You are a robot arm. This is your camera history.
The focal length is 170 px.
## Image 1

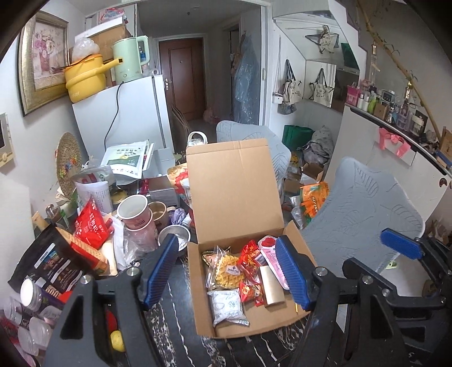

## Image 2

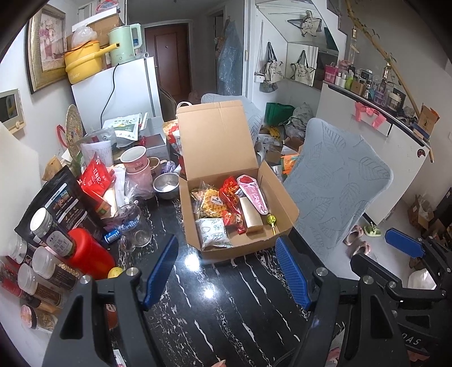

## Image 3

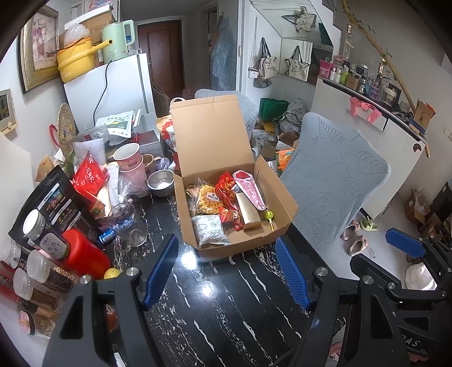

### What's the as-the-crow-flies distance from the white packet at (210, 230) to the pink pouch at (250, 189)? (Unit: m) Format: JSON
{"result_m": 0.17}

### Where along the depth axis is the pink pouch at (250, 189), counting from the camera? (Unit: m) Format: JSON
{"result_m": 0.49}

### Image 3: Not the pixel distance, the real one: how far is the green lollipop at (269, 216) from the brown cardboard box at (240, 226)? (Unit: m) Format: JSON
{"result_m": 0.08}

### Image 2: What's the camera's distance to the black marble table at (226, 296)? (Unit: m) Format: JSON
{"result_m": 0.36}

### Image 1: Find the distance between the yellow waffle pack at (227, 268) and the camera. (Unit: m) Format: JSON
{"result_m": 0.37}

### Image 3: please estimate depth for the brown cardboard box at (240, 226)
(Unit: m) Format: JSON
{"result_m": 0.47}

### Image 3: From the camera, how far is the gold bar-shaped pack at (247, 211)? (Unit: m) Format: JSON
{"result_m": 0.45}

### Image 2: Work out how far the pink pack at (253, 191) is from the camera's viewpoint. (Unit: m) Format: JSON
{"result_m": 0.51}

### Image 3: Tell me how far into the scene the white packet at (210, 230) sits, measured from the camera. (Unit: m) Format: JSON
{"result_m": 0.42}

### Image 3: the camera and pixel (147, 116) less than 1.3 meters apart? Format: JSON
{"result": true}

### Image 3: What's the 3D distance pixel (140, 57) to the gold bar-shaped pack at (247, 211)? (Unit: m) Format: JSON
{"result_m": 0.95}

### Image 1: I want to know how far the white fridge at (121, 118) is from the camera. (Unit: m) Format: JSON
{"result_m": 0.70}

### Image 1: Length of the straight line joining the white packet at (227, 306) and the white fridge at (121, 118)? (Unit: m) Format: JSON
{"result_m": 0.89}

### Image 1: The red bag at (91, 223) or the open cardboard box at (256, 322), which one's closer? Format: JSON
{"result": "open cardboard box"}

